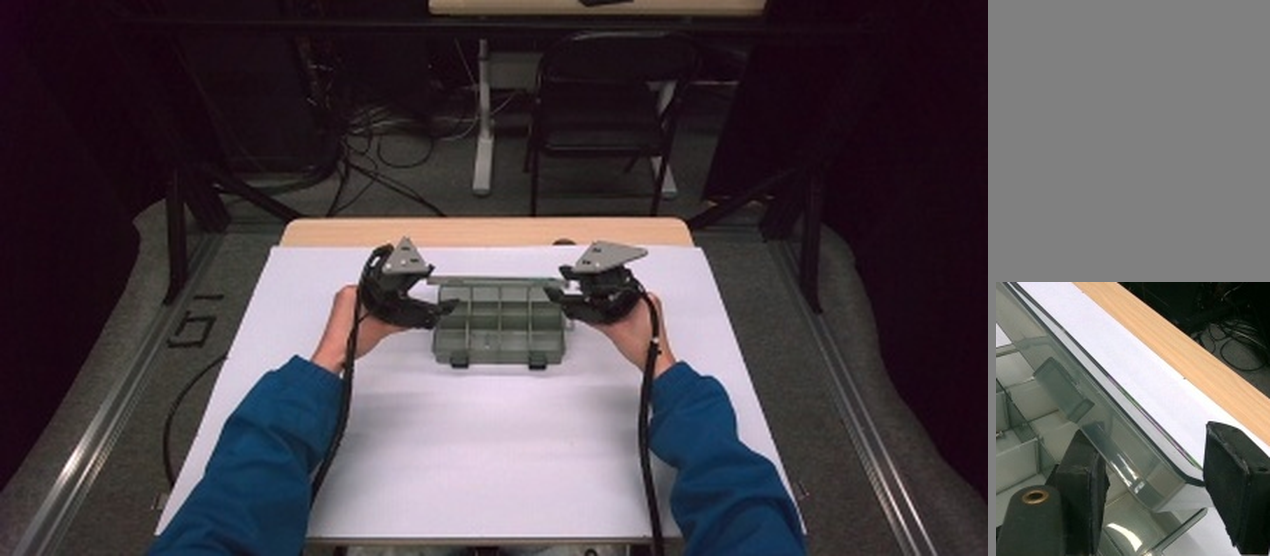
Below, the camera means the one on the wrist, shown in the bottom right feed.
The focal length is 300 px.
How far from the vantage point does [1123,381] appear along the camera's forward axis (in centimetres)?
31.2

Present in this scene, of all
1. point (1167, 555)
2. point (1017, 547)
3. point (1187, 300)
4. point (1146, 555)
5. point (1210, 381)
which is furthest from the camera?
point (1187, 300)

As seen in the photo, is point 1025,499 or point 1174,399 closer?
point 1025,499

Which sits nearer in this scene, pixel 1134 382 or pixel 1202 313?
pixel 1134 382

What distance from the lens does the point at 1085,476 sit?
7.1 centimetres

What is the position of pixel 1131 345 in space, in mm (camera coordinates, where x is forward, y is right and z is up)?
(357, -2, 86)

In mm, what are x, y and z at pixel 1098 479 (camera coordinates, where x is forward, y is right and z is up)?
(81, -9, -16)

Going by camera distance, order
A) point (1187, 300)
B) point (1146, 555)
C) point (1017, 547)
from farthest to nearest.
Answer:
1. point (1187, 300)
2. point (1146, 555)
3. point (1017, 547)

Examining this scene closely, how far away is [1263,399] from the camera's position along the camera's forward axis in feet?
1.229

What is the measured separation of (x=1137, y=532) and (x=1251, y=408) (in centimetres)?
22.6

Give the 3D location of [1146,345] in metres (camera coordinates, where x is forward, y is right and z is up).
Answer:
(0.401, 0.018, 0.097)

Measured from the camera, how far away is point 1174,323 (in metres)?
1.582

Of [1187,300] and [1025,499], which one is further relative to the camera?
[1187,300]

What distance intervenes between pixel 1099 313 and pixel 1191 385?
0.517ft

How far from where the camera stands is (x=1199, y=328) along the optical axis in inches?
65.25

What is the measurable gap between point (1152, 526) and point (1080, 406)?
5.58 inches

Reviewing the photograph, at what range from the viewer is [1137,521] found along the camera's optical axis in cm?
21.0

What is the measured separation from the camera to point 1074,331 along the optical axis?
35.3 cm

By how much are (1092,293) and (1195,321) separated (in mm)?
1210

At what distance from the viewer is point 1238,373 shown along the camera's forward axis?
1495mm

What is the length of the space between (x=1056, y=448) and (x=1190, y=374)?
0.220m

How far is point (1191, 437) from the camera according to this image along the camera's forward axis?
278 mm

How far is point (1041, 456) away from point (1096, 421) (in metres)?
0.125
